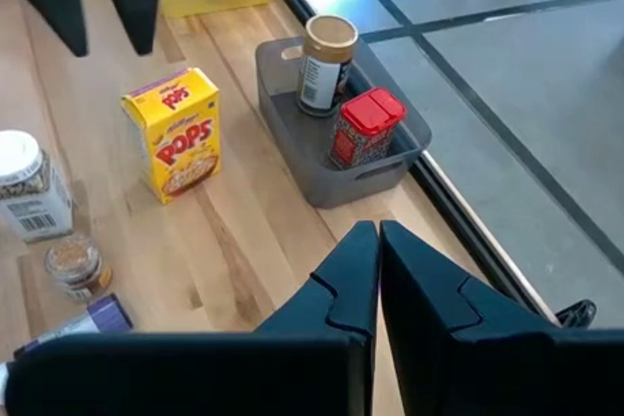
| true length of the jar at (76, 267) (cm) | 6 |
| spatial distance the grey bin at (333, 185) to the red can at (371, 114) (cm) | 9 |
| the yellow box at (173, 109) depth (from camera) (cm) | 37 |
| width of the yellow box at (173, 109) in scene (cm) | 7 |
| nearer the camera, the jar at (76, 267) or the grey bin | jar |
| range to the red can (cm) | 46 |
